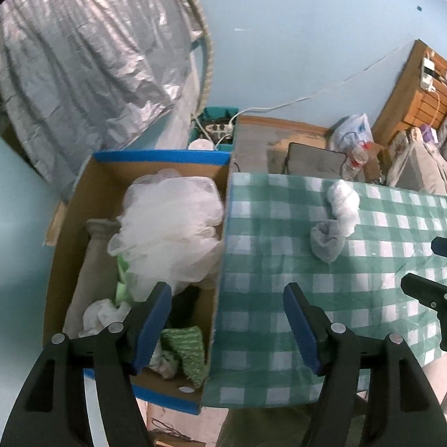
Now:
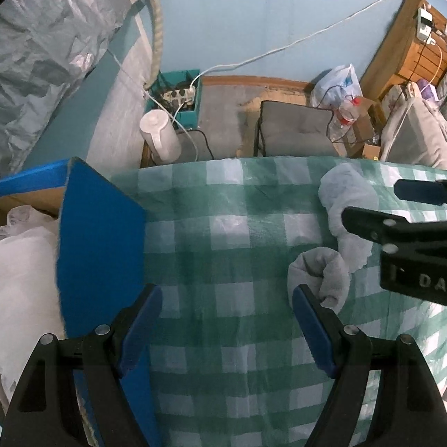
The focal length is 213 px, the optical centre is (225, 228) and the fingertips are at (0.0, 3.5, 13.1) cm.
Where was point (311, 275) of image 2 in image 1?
[322, 233]
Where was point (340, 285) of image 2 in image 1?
[338, 235]
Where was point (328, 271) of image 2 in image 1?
[332, 226]
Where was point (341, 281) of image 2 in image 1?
[338, 232]
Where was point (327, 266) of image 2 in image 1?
[331, 225]
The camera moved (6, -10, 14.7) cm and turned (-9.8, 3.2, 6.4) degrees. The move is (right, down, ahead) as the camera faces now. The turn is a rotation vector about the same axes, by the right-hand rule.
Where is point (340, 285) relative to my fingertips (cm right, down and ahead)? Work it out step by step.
Match in image 1: (338, 235)
Lens distortion: too large to triangulate
Depth by eye ≈ 13.8 cm
Right of the camera ≈ 8.5 cm
Down from the camera ≈ 4.2 cm
Offset = (right, down, depth) − fingertips = (8.5, 4.2, 13.8) − (0.0, 3.5, 13.1) = (8.5, 0.7, 0.7) cm
Would the fingertips close on that exact spot? no
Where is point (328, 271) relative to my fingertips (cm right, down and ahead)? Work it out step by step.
Match in image 1: (332, 226)
Lens distortion: too large to triangulate
Depth by eye ≈ 14.3 cm
Right of the camera ≈ 7.6 cm
Down from the camera ≈ 3.1 cm
Offset = (right, down, depth) − fingertips = (7.6, 3.1, 14.3) − (0.0, 3.5, 13.1) = (7.6, -0.4, 1.2) cm
Would the fingertips close on that exact spot? no
